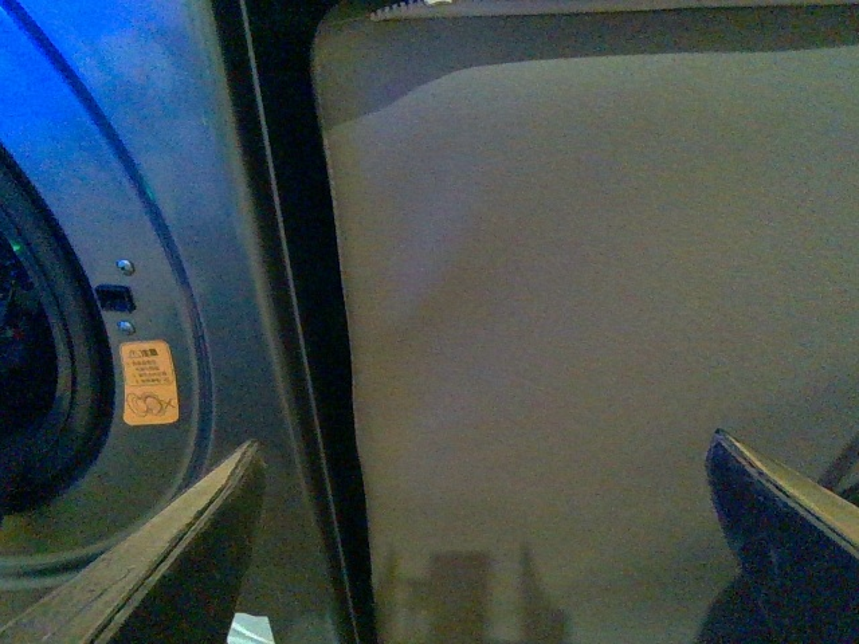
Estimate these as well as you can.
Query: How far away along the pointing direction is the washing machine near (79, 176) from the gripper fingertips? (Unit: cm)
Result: Approximately 18.0 centimetres.
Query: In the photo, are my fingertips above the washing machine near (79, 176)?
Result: No.
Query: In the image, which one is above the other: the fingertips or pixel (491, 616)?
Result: The fingertips appear above pixel (491, 616) in the image.
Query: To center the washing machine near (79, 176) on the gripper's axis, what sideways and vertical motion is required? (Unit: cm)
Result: Correction is 17.7 centimetres left and 0.6 centimetres up.
